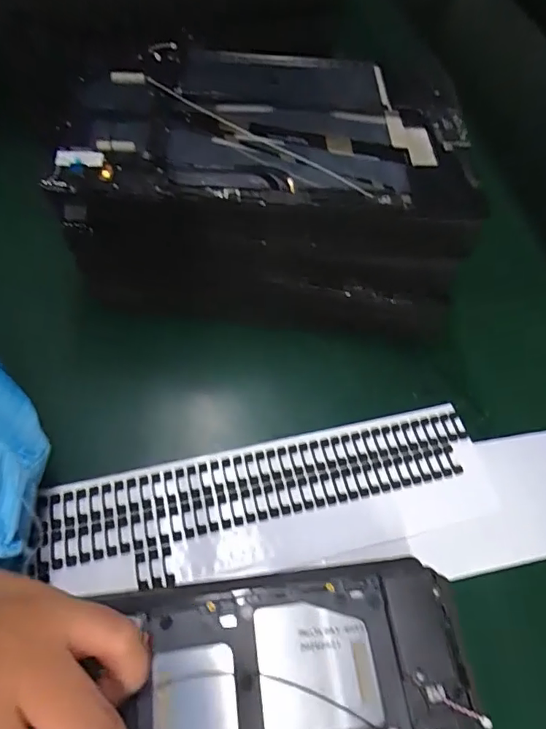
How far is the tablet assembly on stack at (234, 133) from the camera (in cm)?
30.7
